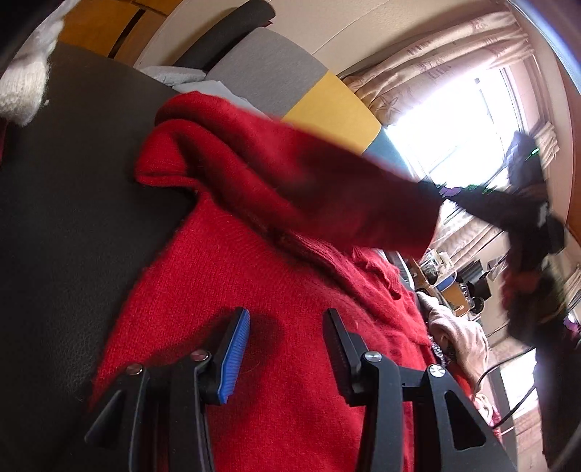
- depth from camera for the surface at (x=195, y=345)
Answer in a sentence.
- It's 0.102 metres away.
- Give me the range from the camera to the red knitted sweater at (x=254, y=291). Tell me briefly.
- Approximately 0.154 metres.
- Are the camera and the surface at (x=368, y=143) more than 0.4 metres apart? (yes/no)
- yes
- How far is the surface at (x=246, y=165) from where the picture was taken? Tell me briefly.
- Roughly 0.172 metres.
